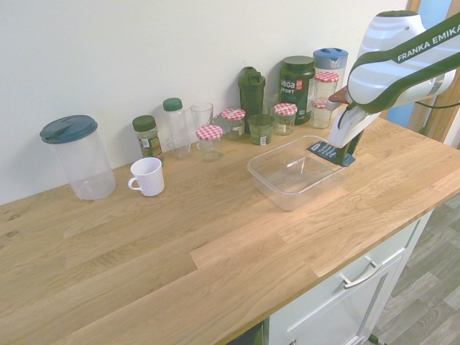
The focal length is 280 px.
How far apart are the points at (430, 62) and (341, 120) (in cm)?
21.3
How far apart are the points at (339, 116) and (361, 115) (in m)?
0.054
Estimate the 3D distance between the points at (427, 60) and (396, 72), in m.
0.042
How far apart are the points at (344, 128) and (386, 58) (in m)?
0.184
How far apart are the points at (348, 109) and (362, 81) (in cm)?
12.2
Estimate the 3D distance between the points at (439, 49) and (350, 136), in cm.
27.4
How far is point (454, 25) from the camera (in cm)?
33.8
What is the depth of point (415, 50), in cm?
38.0
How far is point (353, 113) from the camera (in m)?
0.587
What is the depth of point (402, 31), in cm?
48.5
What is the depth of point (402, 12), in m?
0.493
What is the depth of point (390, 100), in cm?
43.8
